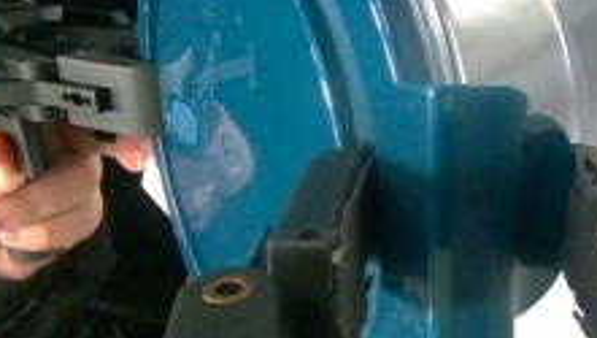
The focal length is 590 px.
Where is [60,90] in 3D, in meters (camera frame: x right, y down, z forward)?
(-0.076, -0.026, 0.208)

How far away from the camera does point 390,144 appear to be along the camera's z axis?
9.5 centimetres

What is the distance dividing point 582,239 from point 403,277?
0.096 feet

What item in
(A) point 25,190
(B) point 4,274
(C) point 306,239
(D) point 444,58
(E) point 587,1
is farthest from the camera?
(B) point 4,274

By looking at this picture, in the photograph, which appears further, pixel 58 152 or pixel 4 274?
pixel 4 274

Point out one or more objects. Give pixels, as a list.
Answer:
- lid (268,17)

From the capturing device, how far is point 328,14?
0.361 feet

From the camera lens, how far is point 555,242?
9.6 cm

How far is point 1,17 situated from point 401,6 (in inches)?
8.25

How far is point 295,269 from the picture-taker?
0.07m

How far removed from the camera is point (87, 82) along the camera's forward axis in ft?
0.68

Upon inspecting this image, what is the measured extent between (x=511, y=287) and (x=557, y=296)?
12.4cm

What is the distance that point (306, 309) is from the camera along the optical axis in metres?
0.07

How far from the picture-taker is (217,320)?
0.210 ft

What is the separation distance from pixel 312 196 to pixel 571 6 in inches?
6.75

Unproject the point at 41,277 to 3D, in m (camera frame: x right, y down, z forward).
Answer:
(-0.139, 0.060, 0.356)

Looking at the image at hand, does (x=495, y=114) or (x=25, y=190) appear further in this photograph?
(x=25, y=190)

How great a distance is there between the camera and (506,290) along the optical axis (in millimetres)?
92
